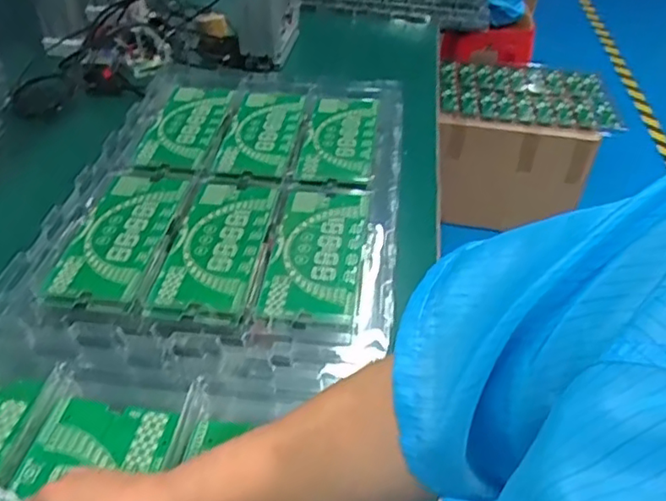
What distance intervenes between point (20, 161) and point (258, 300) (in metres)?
0.631

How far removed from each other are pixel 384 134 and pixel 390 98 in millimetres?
81

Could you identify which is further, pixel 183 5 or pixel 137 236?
pixel 183 5

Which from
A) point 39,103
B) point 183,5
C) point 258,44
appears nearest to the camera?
point 39,103

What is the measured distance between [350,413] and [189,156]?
64.4 cm

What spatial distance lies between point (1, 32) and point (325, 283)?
94.1cm

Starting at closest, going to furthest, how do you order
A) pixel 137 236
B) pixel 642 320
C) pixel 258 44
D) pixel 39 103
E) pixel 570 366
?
1. pixel 642 320
2. pixel 570 366
3. pixel 137 236
4. pixel 39 103
5. pixel 258 44

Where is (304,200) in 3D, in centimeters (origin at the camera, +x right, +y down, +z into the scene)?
(-3.9, -6.8, 84.0)

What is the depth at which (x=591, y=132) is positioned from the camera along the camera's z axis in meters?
1.712

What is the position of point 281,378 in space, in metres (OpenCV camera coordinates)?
(-0.051, 0.126, 0.606)

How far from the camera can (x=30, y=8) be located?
1.194 meters

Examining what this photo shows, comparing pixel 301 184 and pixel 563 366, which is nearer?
pixel 563 366

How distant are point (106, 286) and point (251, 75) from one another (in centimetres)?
59.8

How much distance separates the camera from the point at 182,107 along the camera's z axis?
100.8 cm

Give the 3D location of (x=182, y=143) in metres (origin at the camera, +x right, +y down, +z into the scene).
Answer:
(-0.229, -0.163, 0.939)

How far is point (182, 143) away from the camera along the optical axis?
36.94 inches

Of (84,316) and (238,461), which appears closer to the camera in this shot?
(238,461)

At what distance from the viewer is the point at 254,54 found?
1222 millimetres

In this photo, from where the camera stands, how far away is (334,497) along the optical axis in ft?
1.204

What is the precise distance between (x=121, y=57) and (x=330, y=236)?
0.703 metres

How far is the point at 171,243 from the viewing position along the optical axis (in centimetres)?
77.0

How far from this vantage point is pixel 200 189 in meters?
0.855

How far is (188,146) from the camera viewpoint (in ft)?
3.054
